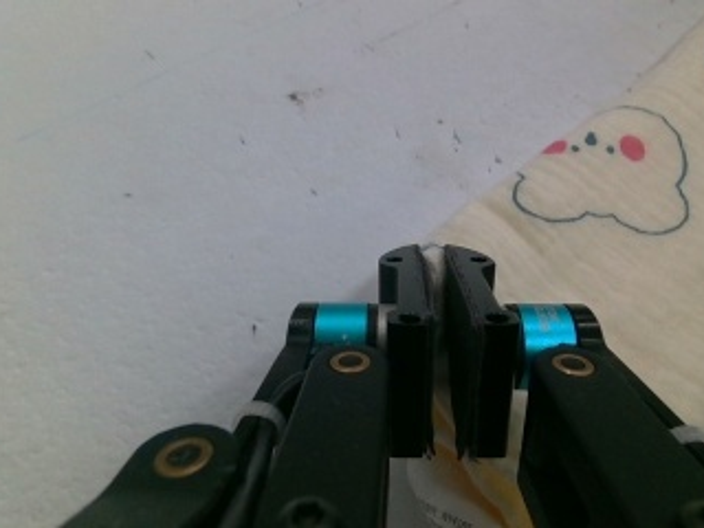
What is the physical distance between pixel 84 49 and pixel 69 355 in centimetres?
12.1

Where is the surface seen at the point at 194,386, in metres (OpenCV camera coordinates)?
(-0.038, 0.029, 0.117)

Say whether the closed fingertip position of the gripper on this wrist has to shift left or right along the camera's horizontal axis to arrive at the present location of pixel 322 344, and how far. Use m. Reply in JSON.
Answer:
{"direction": "left", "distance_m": 0.023}

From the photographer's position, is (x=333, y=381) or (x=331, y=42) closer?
(x=333, y=381)

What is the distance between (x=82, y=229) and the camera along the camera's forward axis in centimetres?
13.9

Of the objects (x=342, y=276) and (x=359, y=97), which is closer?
(x=342, y=276)

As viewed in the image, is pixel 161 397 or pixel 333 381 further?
pixel 161 397

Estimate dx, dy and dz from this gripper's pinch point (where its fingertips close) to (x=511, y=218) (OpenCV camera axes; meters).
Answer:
(0.030, -0.021, 0.026)

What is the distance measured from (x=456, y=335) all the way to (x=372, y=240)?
60 mm

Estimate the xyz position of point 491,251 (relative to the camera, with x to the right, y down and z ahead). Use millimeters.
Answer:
(39, -3, 129)

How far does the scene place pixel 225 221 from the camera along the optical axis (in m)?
0.143

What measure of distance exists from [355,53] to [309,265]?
0.098 meters

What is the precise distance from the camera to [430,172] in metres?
0.156

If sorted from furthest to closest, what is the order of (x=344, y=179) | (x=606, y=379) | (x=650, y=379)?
1. (x=344, y=179)
2. (x=650, y=379)
3. (x=606, y=379)

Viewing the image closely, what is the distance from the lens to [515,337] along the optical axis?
0.241 feet

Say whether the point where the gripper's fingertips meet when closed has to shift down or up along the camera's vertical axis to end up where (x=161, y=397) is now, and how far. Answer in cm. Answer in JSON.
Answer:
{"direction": "down", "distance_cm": 2.4}

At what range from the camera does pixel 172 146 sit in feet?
0.516

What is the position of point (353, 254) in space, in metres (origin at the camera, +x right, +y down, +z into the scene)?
(0.001, -0.003, 0.139)

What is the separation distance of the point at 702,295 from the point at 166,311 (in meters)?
0.141

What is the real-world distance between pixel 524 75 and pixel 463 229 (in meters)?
0.089

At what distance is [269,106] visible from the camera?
0.555 ft

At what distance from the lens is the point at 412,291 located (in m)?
0.085

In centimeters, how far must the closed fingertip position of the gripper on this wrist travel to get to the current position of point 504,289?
2.3

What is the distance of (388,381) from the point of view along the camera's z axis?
68mm

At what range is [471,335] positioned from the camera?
0.251 feet

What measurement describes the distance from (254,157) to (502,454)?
117 millimetres

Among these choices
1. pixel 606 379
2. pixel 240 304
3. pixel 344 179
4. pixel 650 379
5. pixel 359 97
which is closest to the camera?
pixel 606 379
